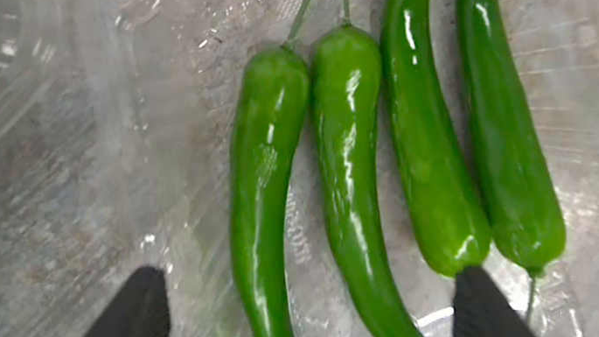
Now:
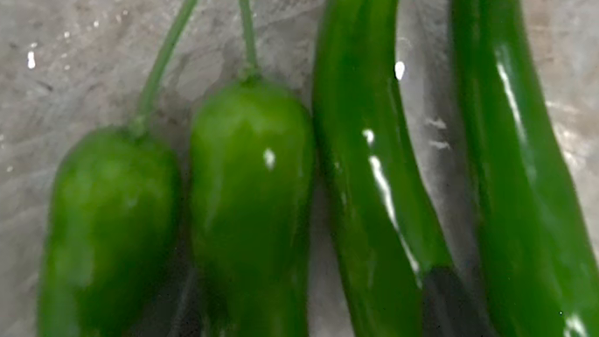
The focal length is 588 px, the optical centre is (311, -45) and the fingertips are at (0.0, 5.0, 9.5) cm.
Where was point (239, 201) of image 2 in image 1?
[345, 86]
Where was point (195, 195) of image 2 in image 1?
[319, 83]
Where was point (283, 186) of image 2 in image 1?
[364, 83]
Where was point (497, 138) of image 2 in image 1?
[481, 62]
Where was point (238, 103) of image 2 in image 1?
[343, 33]
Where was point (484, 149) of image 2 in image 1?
[474, 71]
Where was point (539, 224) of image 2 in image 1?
[500, 119]
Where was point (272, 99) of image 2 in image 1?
[360, 34]
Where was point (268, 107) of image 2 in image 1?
[358, 37]
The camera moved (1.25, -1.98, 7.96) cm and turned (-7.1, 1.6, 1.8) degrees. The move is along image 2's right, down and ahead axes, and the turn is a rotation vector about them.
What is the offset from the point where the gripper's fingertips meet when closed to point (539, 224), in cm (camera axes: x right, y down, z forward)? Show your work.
In image 1: (500, 119)
Lens distortion: small
Corrected for the turn = (500, 119) rotated by (7.1, -1.6, -1.8) degrees = (481, 36)
Disparity in y = 36 - 224 = -188 px
Pixels from centre = 36 - (-45) = 81 px
Depth = (focal length * move down - pixels from centre * move ahead) / disparity = (588 * (-1.98) - 81 * 7.96) / (-188) = (-1164.24 - 644.76) / (-188) = -1809 / (-188) = 9.6 cm
Right of the camera ~ 3.7 cm
Down from the camera ~ 4.1 cm
From the fingertips = (right, down, depth) - fingertips = (3.7, 4.1, 9.6) - (0.0, 5.0, 9.5) = (3.7, -0.9, 0.1) cm
Between the fingers? maybe
